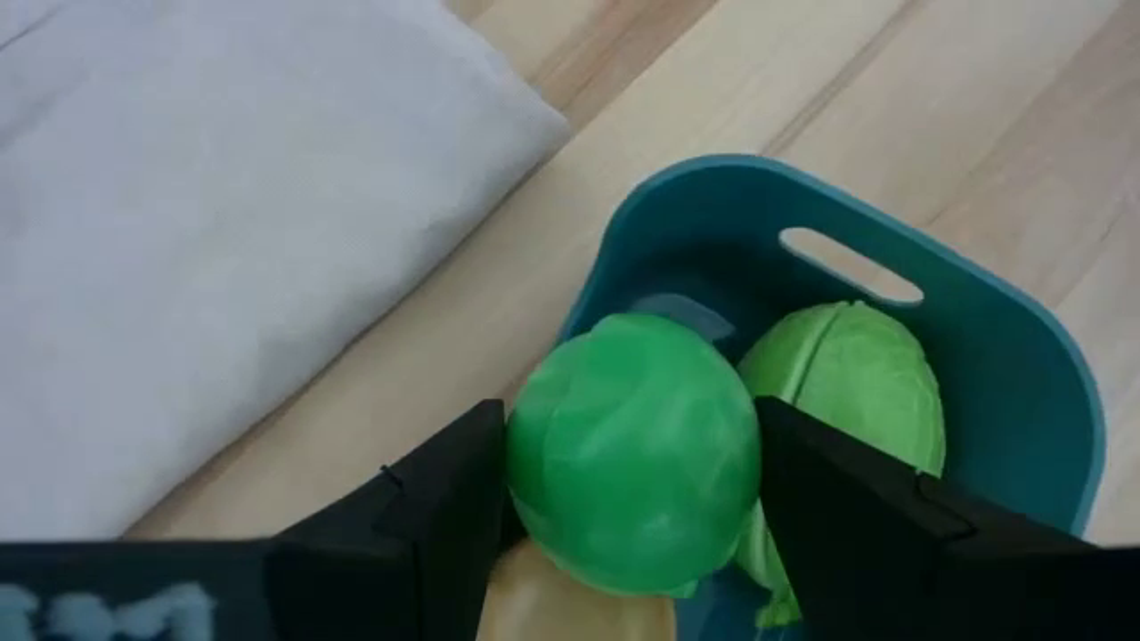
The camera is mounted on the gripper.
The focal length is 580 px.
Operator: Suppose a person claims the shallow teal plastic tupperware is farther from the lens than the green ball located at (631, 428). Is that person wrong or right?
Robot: right
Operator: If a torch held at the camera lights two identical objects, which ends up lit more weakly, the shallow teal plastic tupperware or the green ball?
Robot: the shallow teal plastic tupperware
